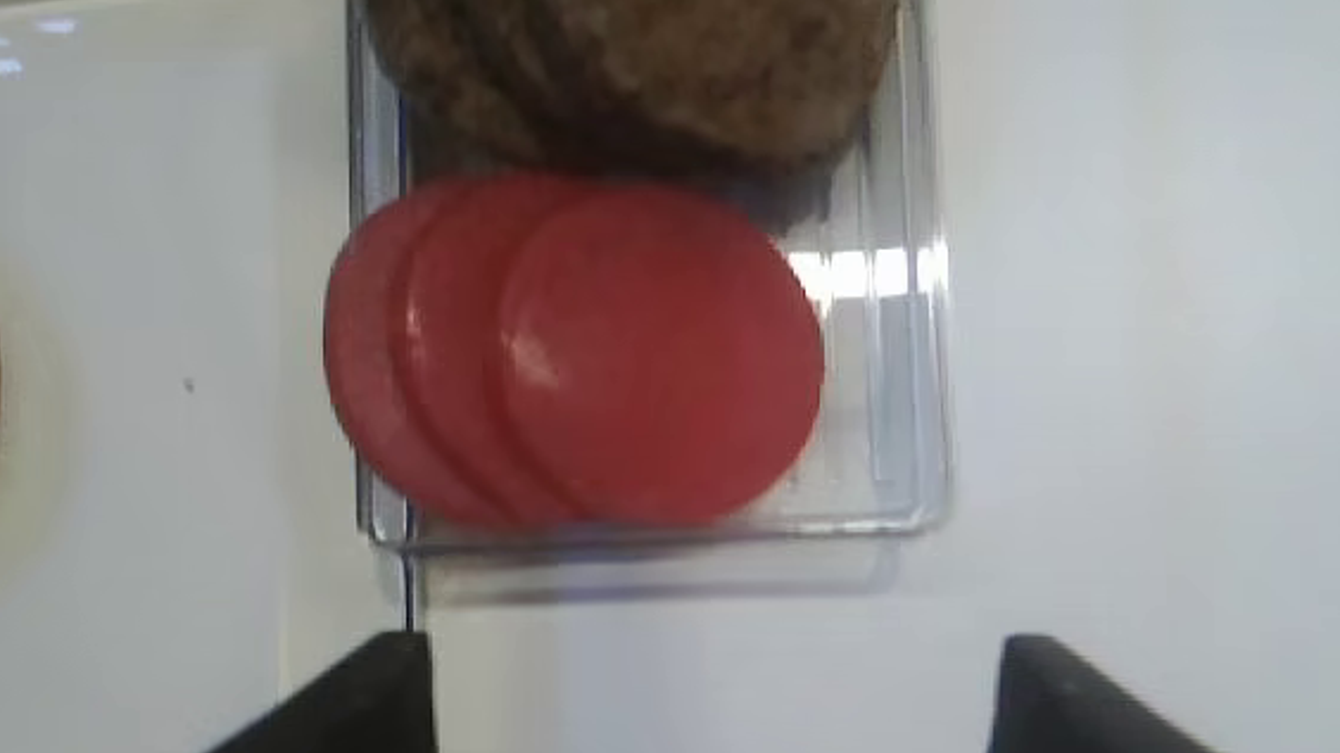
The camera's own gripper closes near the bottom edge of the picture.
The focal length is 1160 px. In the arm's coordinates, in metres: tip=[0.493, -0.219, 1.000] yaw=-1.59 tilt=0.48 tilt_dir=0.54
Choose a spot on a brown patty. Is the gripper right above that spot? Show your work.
Brown patty: pixel (749, 53)
Going straight down, the gripper lands at: (893, 603)
Offset right in the picture ≈ -0.029 m
Offset up in the picture ≈ 0.126 m
Picture right, in the arm's axes = (cos(yaw), sin(yaw)) = (cos(-1.59), sin(-1.59)) = (-0.019, -1.000)
Picture up, in the arm's axes = (-sin(yaw), cos(yaw)) = (1.000, -0.019)
Move = offset right × picture right + offset up × picture up = -0.029 × (-0.019, -1.000) + 0.126 × (1.000, -0.019) = (0.127, 0.027) m
New position = tip + move = (0.493, -0.219) + (0.127, 0.027) = (0.620, -0.192) m
Distance to move = √(0.127² + 0.027²) = 0.130 m
Lined up (within 0.02 m)? 0.130 ≥ 0.02, so no
